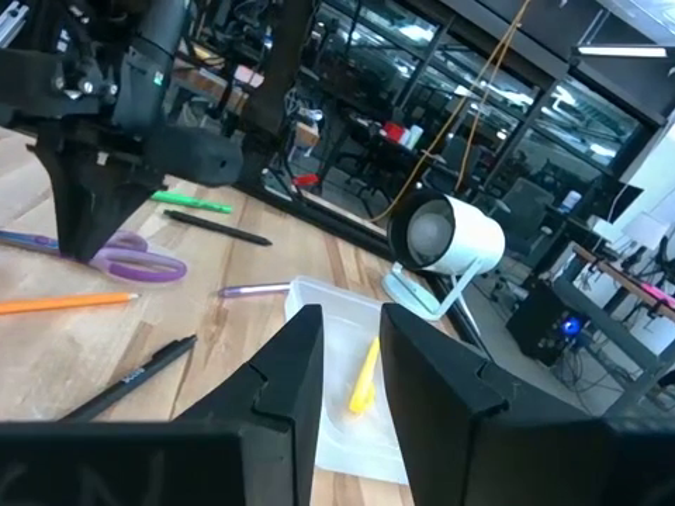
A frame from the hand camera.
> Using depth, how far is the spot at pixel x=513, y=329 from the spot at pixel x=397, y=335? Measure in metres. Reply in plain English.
approx 3.81 m
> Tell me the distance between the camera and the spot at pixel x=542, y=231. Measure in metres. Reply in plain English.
Somewhere near 4.46 m.
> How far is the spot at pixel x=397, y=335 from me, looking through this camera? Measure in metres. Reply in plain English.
It's roughly 0.09 m from the lens.
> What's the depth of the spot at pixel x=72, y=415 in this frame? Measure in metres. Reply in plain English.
Around 0.25 m.
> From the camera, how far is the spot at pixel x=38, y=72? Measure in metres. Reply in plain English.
It's 0.23 m away.
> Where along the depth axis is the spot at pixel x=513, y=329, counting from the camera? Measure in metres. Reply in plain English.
Around 3.60 m.
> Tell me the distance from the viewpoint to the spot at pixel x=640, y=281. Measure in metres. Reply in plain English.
3.21 m from the camera.
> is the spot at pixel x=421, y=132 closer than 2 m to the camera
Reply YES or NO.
NO
